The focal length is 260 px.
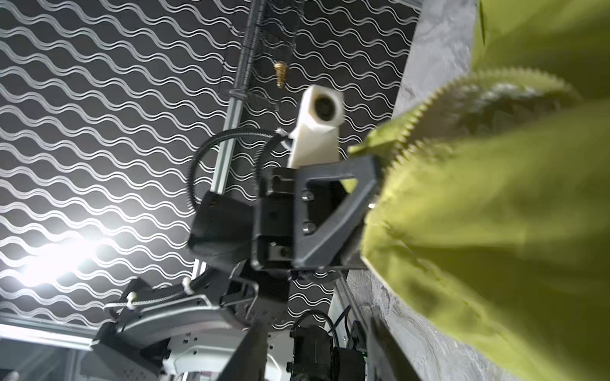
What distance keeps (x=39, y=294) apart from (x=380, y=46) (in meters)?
1.066

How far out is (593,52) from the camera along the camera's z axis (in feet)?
0.577

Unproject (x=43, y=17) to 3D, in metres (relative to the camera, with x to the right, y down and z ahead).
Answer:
(-0.589, -0.366, 0.606)

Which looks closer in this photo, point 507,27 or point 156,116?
point 507,27

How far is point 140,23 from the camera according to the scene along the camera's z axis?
24.67 inches

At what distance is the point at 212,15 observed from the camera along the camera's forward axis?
639 mm

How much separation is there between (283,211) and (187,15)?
2.182 ft

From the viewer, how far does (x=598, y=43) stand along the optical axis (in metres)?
0.175

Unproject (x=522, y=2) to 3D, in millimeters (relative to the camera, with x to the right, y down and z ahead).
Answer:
(219, -177, 247)

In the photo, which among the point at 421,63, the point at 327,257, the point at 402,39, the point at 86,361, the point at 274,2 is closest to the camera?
the point at 327,257

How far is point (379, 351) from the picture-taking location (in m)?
0.077

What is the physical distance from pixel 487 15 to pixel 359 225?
30.8 cm

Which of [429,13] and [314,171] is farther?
[429,13]

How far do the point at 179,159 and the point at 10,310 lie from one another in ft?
1.794

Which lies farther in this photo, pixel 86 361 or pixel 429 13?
pixel 429 13

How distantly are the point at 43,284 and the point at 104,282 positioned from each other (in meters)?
0.137

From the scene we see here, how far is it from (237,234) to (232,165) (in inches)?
18.44

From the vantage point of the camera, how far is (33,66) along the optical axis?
614 mm

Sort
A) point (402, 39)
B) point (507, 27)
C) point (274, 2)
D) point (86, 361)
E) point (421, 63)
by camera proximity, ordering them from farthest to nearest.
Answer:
point (402, 39), point (274, 2), point (421, 63), point (86, 361), point (507, 27)

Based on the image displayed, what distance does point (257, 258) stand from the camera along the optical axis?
17.8cm

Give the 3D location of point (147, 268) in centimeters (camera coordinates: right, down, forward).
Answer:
(-41.2, 19.1, 70.0)

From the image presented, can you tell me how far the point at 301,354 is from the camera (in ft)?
1.392

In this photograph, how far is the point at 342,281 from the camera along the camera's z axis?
0.703 metres
